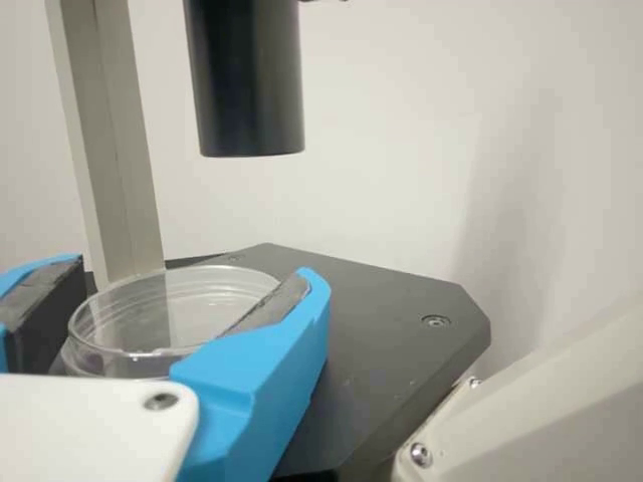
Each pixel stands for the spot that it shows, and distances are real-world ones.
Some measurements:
what is distance between the spot at pixel column 72, row 41 and the spot at pixel column 131, row 122
Answer in a sentence.
A string stretched from the spot at pixel column 72, row 41 to the spot at pixel column 131, row 122 would measure 4.9 centimeters.
Quick one: depth of the spot at pixel column 130, row 142? Answer in a sentence.
The camera's distance to the spot at pixel column 130, row 142 comes out to 26.7 centimeters.
I'd like the distance from the camera to the spot at pixel column 113, row 22. Answer in a sentence.
The spot at pixel column 113, row 22 has a depth from the camera of 25.0 centimeters.
Report the point-to-point distance between the spot at pixel column 138, row 168 and the spot at pixel column 130, row 179. Answer in a sentence.
The distance of the spot at pixel column 138, row 168 from the spot at pixel column 130, row 179 is about 0.9 centimeters.
which of the spot at pixel column 138, row 168 and the spot at pixel column 241, row 96 does the camera see from farther away
Answer in a sentence.
Of the spot at pixel column 138, row 168 and the spot at pixel column 241, row 96, the more distant from the viewpoint is the spot at pixel column 138, row 168.
Calculate the distance from the spot at pixel column 113, row 22 to the spot at pixel column 241, row 96. Answer in a sentence.
The spot at pixel column 113, row 22 and the spot at pixel column 241, row 96 sit about 13.6 centimeters from each other.
